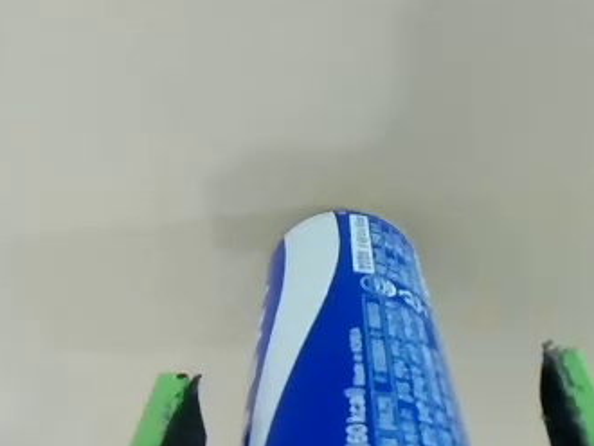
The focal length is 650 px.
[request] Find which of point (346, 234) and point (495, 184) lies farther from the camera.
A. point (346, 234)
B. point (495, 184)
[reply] B.
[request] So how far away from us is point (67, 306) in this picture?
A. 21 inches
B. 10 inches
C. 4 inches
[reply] B.
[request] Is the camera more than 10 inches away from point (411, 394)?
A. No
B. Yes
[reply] A.
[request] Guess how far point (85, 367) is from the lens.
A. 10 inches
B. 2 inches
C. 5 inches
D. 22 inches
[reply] A.
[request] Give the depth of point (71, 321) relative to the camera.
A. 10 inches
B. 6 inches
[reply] A.
